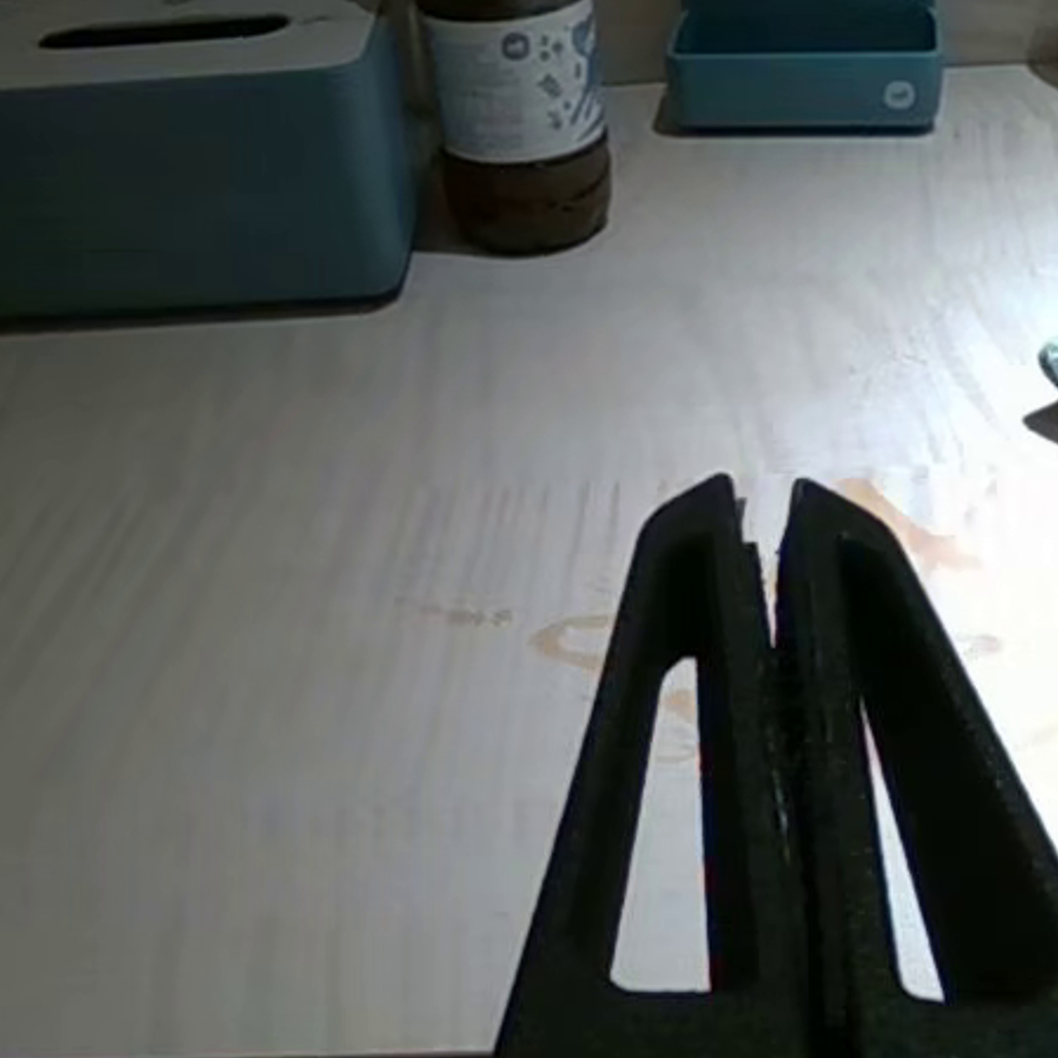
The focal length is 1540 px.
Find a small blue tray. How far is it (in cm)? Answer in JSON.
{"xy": [802, 50], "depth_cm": 67.5}
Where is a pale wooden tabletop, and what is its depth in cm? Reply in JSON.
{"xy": [243, 712], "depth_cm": 39.9}
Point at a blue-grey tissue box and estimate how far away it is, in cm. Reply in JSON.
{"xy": [163, 151], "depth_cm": 51.8}
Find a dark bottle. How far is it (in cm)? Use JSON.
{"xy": [514, 8], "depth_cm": 52.5}
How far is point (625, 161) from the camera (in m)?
0.650
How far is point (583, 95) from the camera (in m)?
0.556
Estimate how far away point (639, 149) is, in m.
0.662
